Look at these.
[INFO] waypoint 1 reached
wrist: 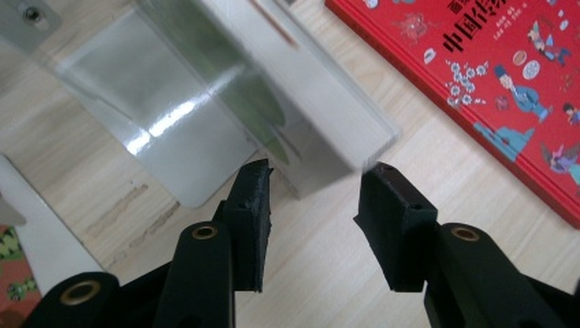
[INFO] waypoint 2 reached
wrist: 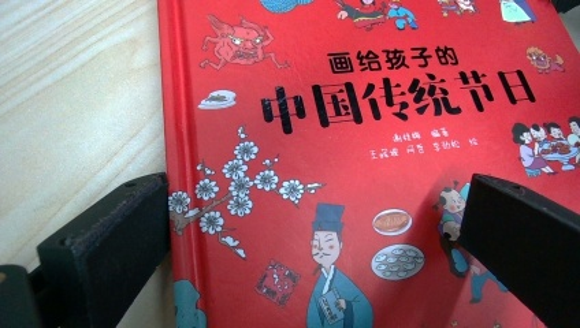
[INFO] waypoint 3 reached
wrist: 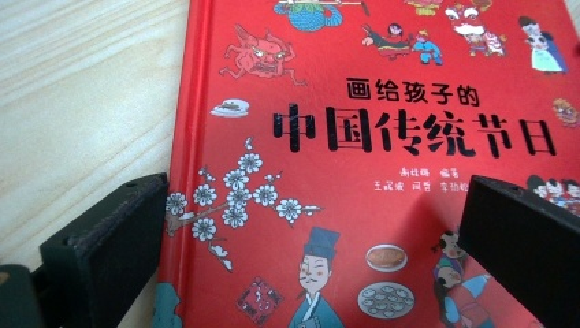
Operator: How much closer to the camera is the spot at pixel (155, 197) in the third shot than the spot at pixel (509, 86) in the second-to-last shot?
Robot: 0.030 meters
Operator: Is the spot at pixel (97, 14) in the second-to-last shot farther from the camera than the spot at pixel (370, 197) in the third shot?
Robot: Yes
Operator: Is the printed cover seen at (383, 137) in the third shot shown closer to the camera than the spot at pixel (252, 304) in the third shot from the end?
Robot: Yes
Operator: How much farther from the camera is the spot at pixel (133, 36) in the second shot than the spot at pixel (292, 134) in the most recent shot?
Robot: 0.022 meters
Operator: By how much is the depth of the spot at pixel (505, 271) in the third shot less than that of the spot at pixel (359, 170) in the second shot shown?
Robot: 0.020 meters
